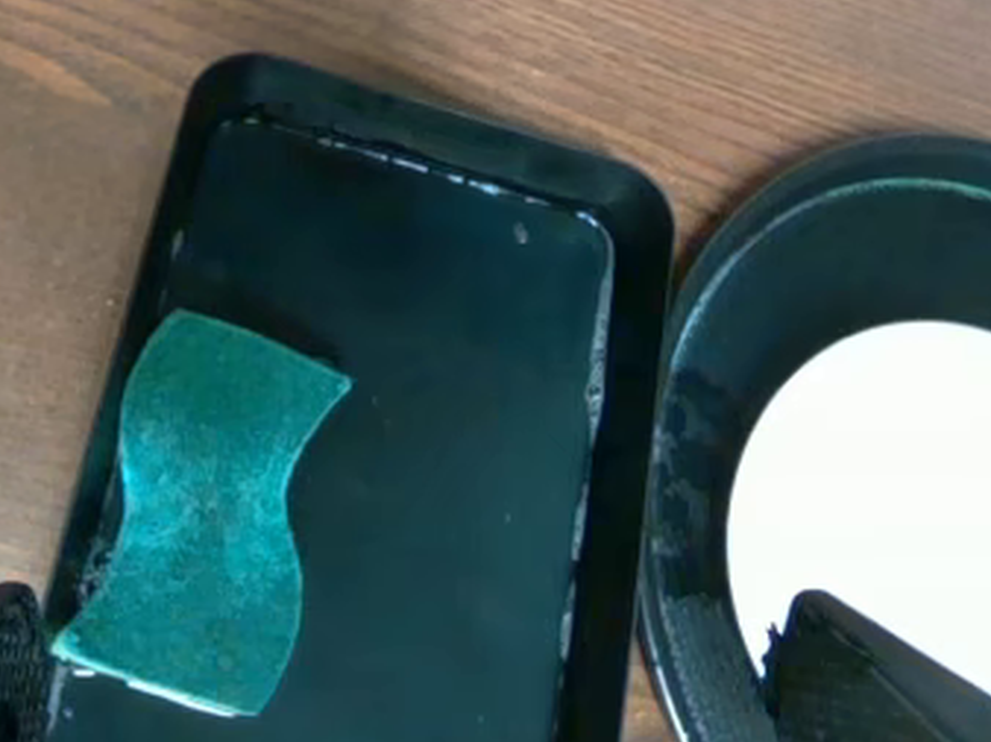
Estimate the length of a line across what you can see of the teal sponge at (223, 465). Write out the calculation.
Actual span ≈ 11.6 cm
Edge pixels: (159, 697), (260, 335)
Apparent span = √((260 - 159)² + (697 - 335)²) = 376 px
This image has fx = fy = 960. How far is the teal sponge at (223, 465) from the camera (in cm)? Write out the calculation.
Depth = focal length × actual span / apparent span = 960 × 11.6 / 376 = 29.6 cm
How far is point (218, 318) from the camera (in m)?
0.34
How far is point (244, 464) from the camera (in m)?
0.31
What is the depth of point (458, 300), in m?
0.37
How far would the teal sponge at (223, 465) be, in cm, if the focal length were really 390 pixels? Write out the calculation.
Depth = focal length × actual span / apparent span = 390 × 11.6 / 376 = 12.0 cm
